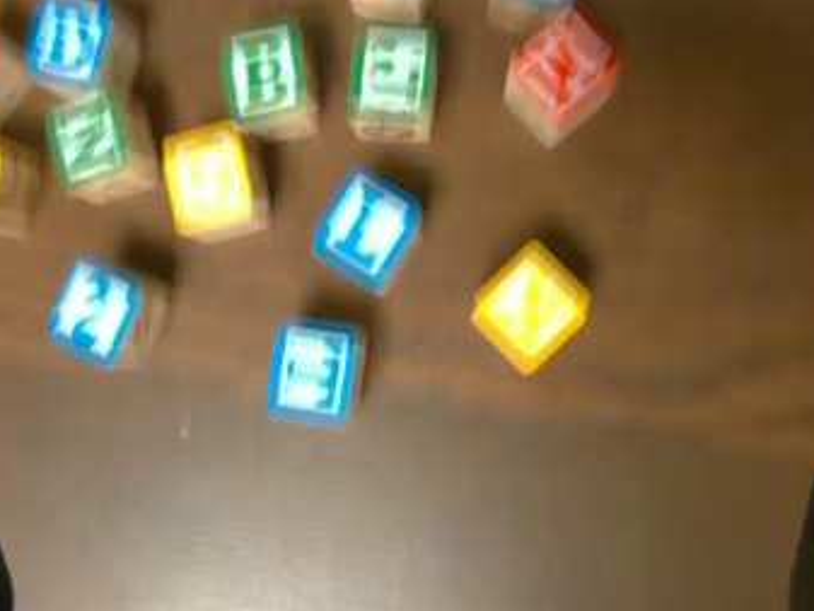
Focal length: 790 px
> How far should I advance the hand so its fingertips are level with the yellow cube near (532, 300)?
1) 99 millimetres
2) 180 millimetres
2)
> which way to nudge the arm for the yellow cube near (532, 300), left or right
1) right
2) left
1)
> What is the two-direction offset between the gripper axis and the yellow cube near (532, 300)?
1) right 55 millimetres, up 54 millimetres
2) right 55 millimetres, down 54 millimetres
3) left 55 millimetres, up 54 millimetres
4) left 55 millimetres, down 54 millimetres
2)
